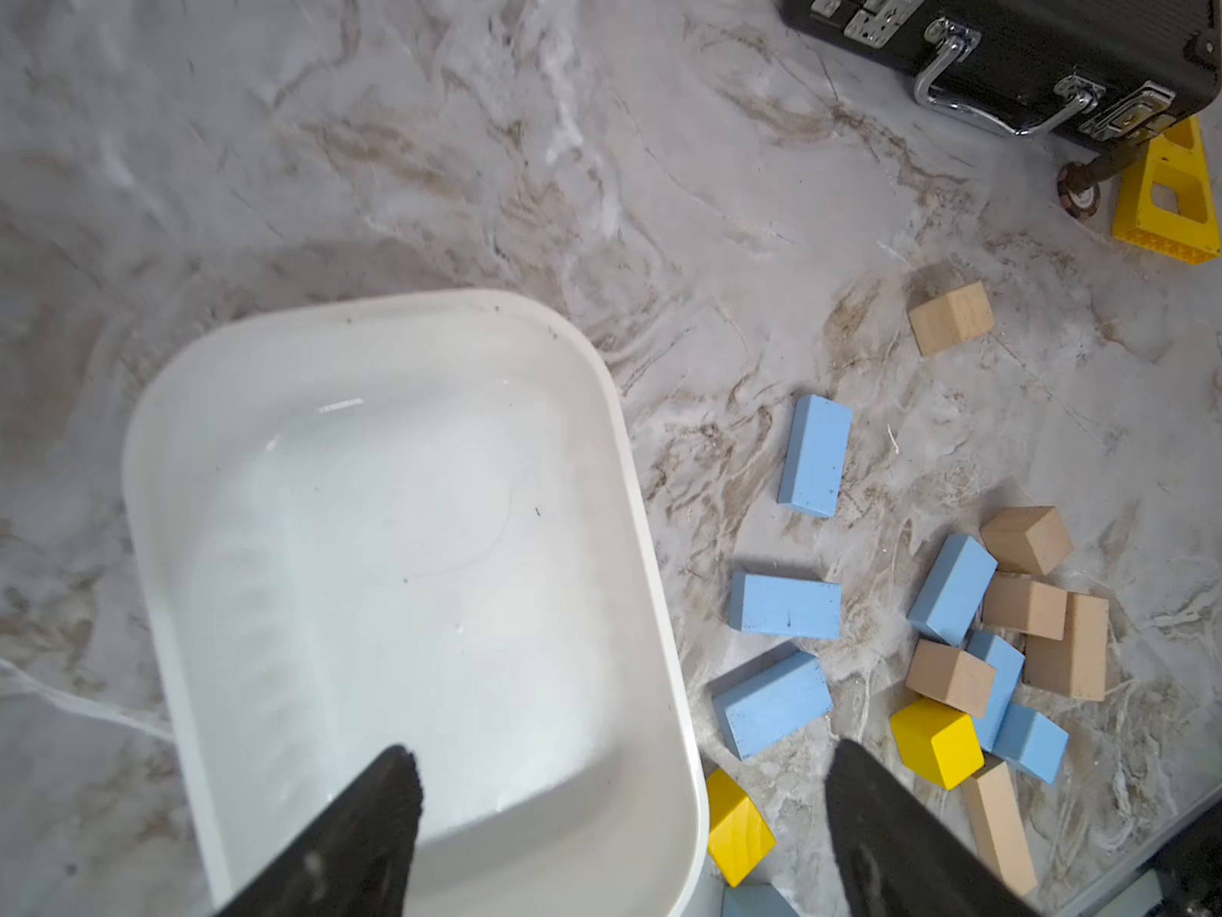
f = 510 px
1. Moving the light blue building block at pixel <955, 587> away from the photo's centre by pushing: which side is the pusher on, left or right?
left
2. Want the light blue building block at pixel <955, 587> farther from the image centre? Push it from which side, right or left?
left
